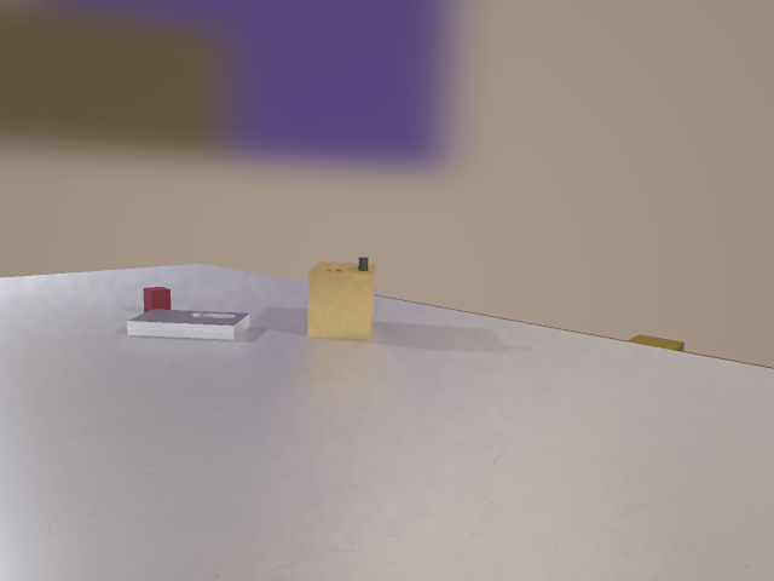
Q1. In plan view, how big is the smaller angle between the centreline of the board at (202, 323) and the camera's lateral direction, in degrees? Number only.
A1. 1

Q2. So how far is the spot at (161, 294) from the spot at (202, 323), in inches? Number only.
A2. 5.1

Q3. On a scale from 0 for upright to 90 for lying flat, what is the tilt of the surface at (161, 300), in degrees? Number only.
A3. 0

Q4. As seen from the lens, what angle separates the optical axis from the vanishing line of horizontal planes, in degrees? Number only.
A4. 9

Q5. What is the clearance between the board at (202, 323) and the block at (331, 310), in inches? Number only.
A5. 2.8

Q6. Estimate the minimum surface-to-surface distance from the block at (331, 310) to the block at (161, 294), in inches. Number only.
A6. 7.1

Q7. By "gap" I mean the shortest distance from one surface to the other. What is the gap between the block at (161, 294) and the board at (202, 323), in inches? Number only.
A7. 1.2

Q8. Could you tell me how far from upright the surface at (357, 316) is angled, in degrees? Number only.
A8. 0

